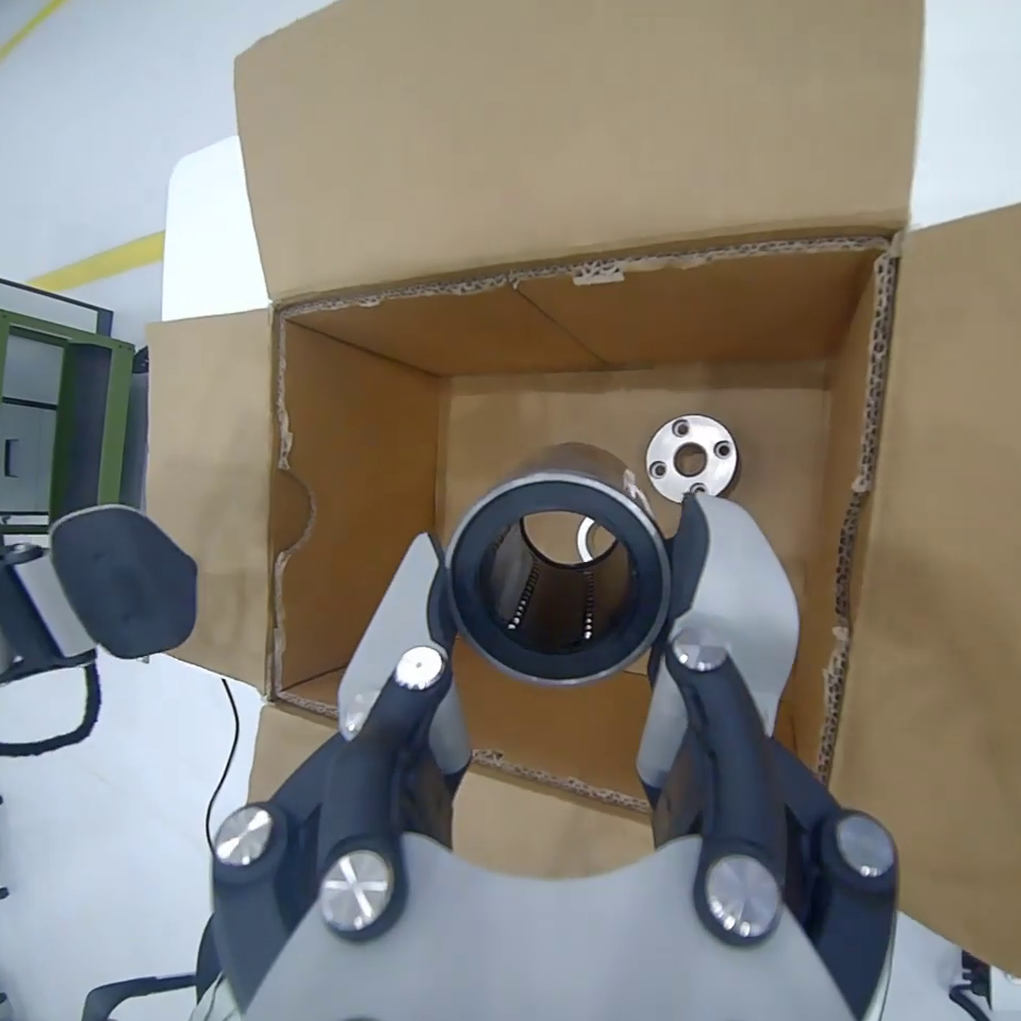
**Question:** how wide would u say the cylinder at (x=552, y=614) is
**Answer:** The cylinder at (x=552, y=614): about 4.9 cm.

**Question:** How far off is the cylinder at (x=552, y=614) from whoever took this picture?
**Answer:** Roughly 13.2 cm from the viewpoint.

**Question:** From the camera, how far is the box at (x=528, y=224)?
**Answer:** Close to 20.4 cm.

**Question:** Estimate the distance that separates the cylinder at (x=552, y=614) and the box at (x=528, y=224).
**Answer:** Just about 16.9 cm.

